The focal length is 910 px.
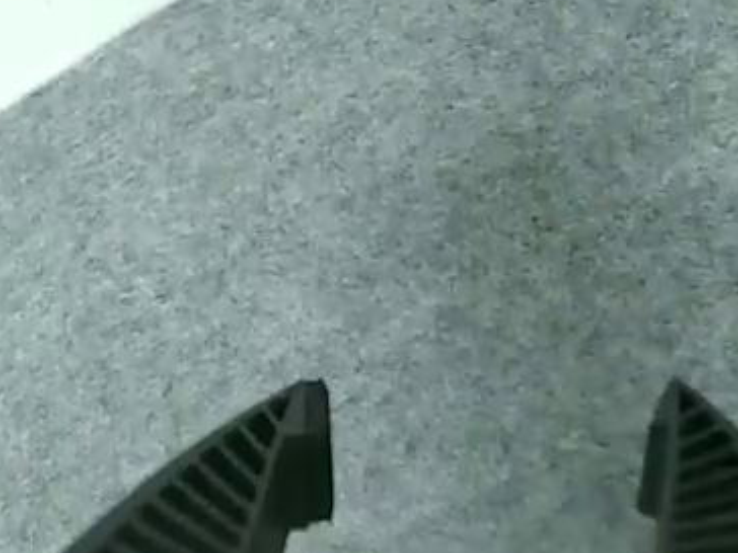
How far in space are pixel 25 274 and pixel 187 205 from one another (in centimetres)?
6.4

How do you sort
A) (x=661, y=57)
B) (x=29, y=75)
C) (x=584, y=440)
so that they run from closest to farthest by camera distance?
(x=584, y=440) < (x=661, y=57) < (x=29, y=75)

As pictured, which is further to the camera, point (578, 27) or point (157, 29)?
point (157, 29)

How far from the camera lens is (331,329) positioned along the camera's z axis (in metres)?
0.301

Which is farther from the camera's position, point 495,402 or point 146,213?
point 146,213

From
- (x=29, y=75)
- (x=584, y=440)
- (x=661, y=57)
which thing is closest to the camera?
(x=584, y=440)

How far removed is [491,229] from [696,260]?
64 mm

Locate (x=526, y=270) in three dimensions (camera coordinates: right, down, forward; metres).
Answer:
(0.050, -0.002, 0.293)

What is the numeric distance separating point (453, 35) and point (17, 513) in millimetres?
220

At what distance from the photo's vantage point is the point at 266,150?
1.072 ft

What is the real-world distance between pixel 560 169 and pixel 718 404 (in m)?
0.089

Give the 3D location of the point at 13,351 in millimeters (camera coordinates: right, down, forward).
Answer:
(-124, 26, 323)

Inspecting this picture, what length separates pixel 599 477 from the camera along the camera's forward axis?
0.883 feet

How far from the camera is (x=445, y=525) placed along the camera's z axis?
274 millimetres

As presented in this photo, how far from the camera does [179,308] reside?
0.315 meters

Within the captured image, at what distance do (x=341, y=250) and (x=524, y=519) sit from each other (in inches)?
4.12

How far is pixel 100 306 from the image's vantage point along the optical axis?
1.054ft

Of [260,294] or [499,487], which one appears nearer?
[499,487]

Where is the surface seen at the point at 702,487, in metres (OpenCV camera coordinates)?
(0.037, 0.023, 0.102)

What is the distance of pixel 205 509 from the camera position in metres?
0.102

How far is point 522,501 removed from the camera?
272 mm

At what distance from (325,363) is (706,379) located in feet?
0.385

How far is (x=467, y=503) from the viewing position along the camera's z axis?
0.275 m
